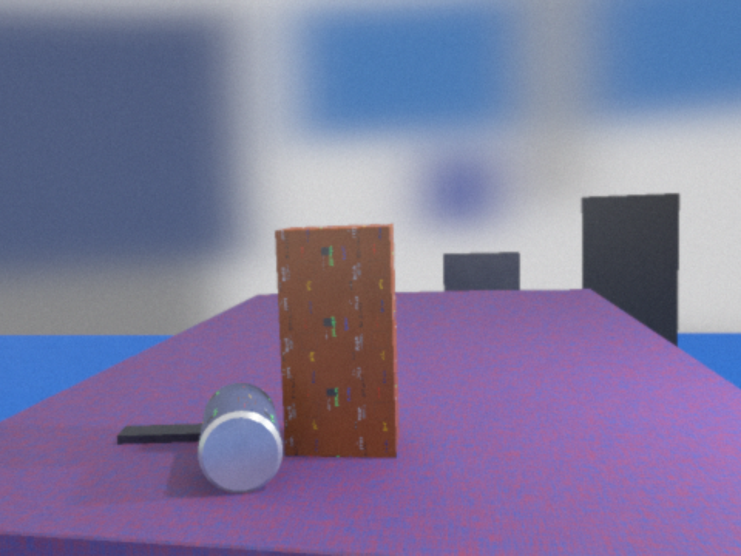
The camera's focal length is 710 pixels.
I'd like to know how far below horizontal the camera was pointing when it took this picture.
6 deg

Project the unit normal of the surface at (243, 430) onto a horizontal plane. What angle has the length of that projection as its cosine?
0 deg

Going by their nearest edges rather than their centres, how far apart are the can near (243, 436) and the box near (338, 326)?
0.6 centimetres

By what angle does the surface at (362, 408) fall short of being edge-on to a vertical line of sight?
0 deg

